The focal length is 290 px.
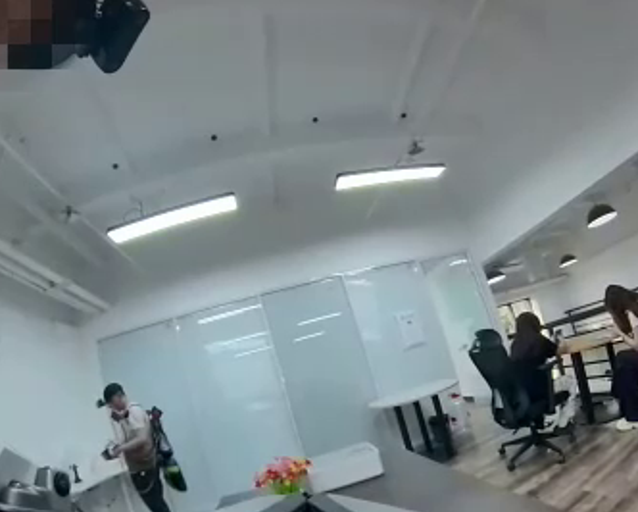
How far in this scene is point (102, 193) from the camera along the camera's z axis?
270.3 centimetres

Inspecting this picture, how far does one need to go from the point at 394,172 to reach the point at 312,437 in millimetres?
2858

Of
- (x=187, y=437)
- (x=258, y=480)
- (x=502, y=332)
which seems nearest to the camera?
(x=258, y=480)

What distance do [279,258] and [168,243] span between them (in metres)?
1.44

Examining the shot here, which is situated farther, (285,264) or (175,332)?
(285,264)

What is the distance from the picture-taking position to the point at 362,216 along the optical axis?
403.8 centimetres

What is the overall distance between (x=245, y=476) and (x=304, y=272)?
2484 mm

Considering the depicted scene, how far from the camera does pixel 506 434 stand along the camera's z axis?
2.28 m

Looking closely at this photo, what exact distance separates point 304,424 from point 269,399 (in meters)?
0.48

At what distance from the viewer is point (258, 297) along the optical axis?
11.074ft

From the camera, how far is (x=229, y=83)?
2503mm

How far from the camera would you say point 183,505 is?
2182 mm

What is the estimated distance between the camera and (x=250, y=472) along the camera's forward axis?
2.47 m

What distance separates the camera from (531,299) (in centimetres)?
557.8

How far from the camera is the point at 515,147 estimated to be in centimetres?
317.7

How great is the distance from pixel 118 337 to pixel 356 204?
348.5 centimetres

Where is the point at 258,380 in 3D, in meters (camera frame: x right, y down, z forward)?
(-0.676, 1.336, 2.946)

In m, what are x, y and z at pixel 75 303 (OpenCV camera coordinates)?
(-2.644, 0.335, 2.616)

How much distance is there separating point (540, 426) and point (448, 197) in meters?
3.42

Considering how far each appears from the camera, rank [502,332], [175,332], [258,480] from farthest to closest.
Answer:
[502,332], [175,332], [258,480]

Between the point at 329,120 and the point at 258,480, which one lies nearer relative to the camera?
the point at 258,480

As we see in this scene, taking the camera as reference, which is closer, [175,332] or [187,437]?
[187,437]

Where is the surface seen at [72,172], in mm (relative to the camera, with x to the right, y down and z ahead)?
(-2398, -1003, 2483)
